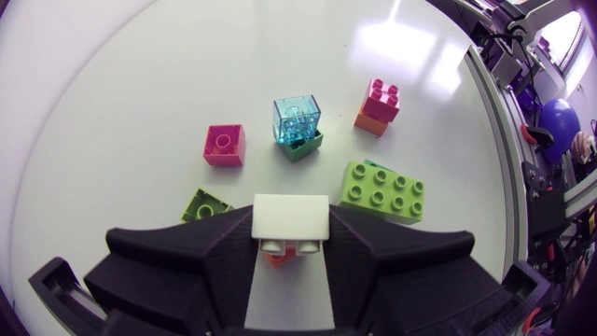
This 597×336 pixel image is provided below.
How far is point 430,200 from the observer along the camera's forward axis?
0.552 ft

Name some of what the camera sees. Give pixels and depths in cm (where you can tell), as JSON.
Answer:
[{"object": "magenta brick", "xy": [225, 146], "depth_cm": 18.2}, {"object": "white brick", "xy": [290, 215], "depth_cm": 8.2}, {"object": "clear blue brick", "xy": [298, 119]}, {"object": "orange brick", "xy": [279, 259], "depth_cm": 13.1}, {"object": "large lime-green brick", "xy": [381, 190], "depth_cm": 13.0}]

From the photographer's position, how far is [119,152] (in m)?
0.194

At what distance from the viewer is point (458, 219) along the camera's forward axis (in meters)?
0.156

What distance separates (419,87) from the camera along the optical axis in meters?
0.240

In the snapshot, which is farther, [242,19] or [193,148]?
[242,19]

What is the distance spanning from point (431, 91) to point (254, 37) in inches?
10.63

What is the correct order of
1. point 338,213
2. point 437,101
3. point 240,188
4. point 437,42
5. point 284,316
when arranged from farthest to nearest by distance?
point 437,42 > point 437,101 > point 240,188 > point 284,316 > point 338,213

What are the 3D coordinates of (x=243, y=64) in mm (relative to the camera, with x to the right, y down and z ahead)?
(-57, -112, 253)

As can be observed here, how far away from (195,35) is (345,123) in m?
0.292

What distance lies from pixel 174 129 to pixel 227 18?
0.253m

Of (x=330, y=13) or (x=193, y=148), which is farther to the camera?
(x=330, y=13)

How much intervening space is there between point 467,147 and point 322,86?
0.666 feet

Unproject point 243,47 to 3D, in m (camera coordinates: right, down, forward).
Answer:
(-0.064, -0.150, 0.274)

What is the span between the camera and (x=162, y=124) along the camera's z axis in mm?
211

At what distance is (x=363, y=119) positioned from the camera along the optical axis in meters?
0.195

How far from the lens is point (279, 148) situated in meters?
0.196

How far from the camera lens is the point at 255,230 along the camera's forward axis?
80mm
